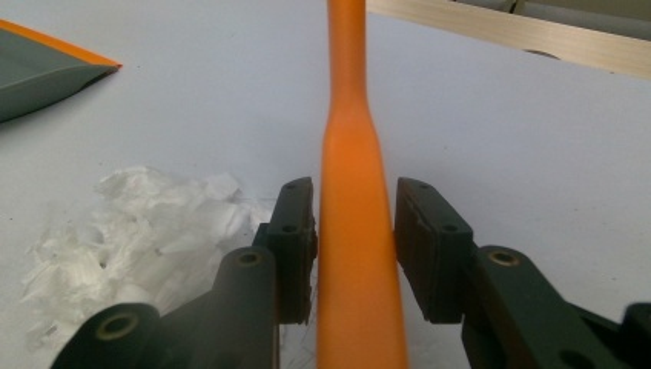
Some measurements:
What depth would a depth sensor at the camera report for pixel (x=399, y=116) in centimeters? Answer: Measured from the camera, pixel (x=399, y=116) is 22.6 cm away.
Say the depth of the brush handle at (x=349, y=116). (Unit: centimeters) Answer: The brush handle at (x=349, y=116) is at a depth of 9.7 cm.
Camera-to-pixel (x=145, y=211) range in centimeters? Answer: The distance from the camera to pixel (x=145, y=211) comes out to 18.7 cm.
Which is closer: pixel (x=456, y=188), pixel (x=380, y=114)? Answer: Of the two, pixel (x=456, y=188) and pixel (x=380, y=114), the one nearest the camera is pixel (x=456, y=188).
